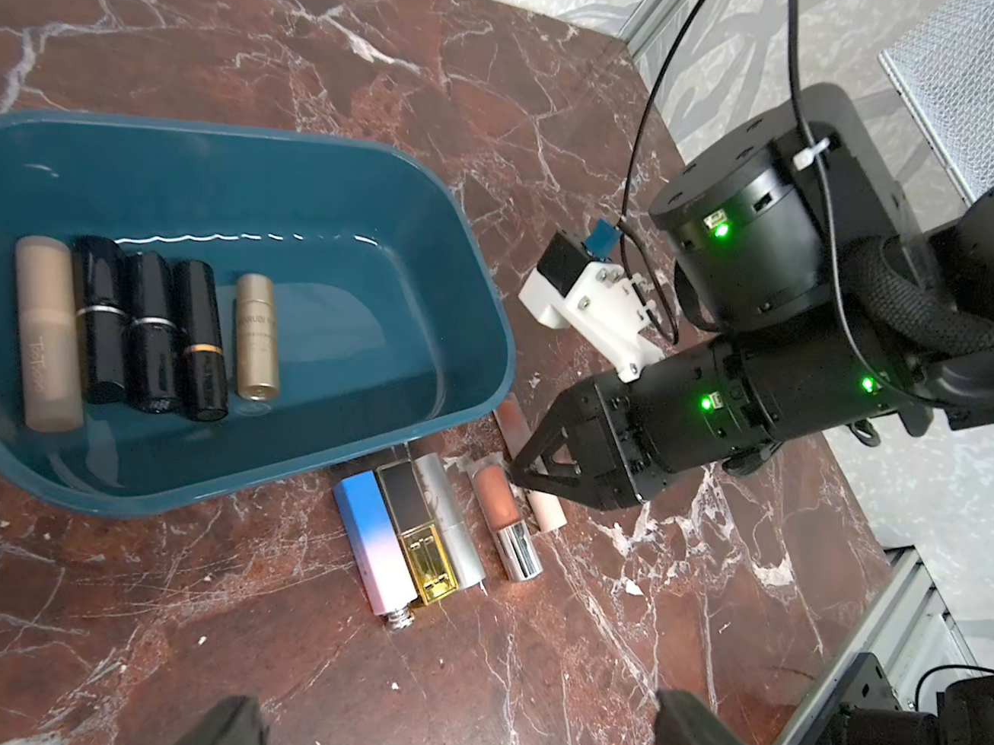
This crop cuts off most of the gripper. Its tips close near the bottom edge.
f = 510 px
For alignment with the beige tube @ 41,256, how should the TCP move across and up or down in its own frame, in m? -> Left by 0.189 m, up by 0.049 m.
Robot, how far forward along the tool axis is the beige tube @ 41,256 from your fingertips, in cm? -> 17.9 cm.
